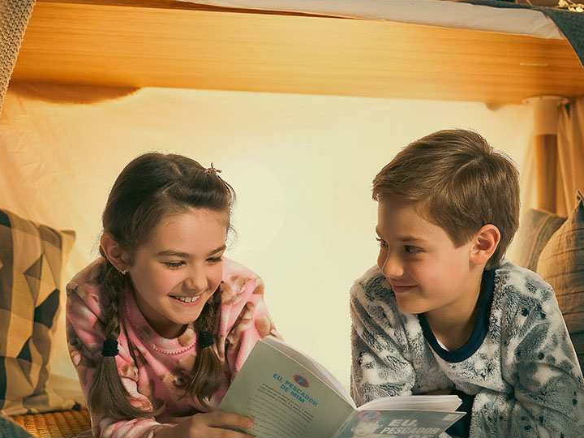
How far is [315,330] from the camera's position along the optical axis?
78.9 inches

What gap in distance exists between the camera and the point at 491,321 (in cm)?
104

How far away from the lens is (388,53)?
169 cm

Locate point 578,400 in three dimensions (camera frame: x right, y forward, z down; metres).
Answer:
(0.34, 0.99, 0.22)

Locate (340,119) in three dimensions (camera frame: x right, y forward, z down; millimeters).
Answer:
(118, 2062, -243)

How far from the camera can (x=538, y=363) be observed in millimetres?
1003

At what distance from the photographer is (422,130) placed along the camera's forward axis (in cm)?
204

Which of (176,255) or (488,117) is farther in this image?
(488,117)

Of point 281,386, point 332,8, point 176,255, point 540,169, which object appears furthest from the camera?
point 540,169

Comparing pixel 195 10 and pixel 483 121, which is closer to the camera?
pixel 195 10

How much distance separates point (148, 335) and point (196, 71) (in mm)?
926

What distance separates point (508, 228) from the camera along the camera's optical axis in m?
1.07

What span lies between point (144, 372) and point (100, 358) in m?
0.08

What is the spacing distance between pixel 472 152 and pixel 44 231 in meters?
1.07

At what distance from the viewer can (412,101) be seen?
203 cm

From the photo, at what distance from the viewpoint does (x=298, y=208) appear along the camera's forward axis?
207 cm

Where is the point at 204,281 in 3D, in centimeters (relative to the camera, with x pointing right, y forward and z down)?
(-10, 103, 7)

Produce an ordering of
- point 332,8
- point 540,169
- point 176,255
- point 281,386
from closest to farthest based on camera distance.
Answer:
point 281,386
point 176,255
point 332,8
point 540,169

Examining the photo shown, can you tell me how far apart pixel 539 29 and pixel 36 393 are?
3.79 ft

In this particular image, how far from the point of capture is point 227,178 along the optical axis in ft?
6.79

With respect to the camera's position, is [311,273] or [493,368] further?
[311,273]

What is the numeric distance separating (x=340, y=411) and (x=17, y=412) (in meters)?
0.96

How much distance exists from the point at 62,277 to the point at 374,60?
2.66 ft
